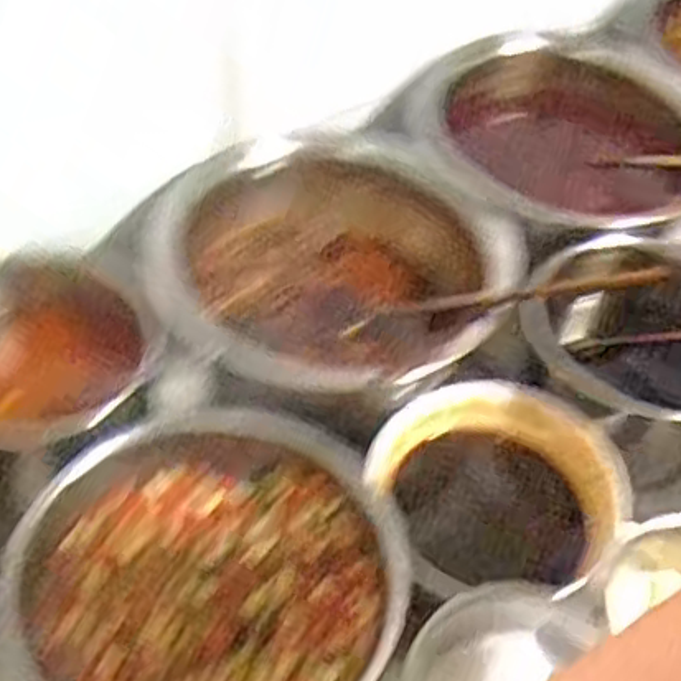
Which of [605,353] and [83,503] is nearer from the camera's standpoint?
[83,503]

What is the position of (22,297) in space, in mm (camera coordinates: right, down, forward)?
(-229, -31, 671)

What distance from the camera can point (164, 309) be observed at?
2.120ft

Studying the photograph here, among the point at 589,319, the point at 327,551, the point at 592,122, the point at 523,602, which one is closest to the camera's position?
the point at 523,602

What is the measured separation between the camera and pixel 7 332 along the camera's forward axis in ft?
2.187

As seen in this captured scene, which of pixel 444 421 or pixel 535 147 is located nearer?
pixel 444 421

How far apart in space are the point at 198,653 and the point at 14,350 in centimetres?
25.3

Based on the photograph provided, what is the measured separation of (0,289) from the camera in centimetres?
66.4

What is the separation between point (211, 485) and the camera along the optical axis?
0.663 meters

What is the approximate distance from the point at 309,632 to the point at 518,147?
0.581 m

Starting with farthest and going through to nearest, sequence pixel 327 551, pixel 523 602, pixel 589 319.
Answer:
pixel 589 319, pixel 327 551, pixel 523 602

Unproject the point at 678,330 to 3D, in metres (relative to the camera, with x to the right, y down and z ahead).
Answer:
(0.256, -0.008, 0.694)

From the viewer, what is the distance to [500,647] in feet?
1.881

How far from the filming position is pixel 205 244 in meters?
0.787

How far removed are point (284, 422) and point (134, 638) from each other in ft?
0.555

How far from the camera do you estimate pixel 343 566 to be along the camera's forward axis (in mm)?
626

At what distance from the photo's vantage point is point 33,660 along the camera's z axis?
536 mm

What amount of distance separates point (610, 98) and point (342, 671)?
1.939 feet

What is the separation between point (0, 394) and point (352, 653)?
0.308m

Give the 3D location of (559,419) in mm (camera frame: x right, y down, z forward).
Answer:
(159, 57, 664)

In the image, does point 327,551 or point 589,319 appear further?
point 589,319

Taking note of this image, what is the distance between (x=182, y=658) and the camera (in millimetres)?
583

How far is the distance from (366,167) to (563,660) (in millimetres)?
412
